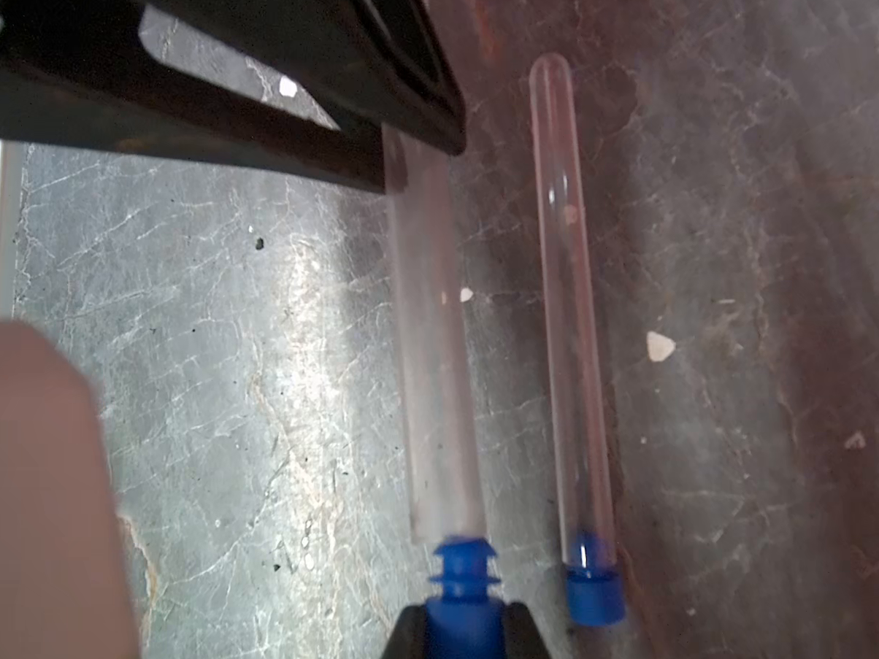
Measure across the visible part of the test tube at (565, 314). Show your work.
True span ≈ 16.7 cm
Opposite edges: (540, 57), (597, 625)
Span in the image = √((597 − 540)² + (625 − 57)²) = 571 px
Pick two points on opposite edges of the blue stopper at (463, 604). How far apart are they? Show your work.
True span ≈ 1.4 cm
Opposite edges: (426, 605), (503, 604)
Span in the image = √((503 − 426)² + (605 − 604)²) = 77 px
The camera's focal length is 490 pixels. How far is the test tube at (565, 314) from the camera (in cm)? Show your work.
Depth = focal length × true span ÷ span in the image = 490 × 16.7 ÷ 571 = 14.3 cm
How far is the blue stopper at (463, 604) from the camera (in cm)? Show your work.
Depth = focal length × true span ÷ span in the image = 490 × 1.4 ÷ 77 = 8.9 cm
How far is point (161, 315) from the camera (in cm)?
17.9
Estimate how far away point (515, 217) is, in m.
0.166
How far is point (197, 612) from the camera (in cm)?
16.2
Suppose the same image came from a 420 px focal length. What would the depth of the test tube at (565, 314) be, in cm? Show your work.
Depth = focal length × true span ÷ span in the image = 420 × 16.7 ÷ 571 = 12.3 cm
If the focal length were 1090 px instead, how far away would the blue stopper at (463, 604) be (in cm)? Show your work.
Depth = focal length × true span ÷ span in the image = 1090 × 1.4 ÷ 77 = 19.8 cm
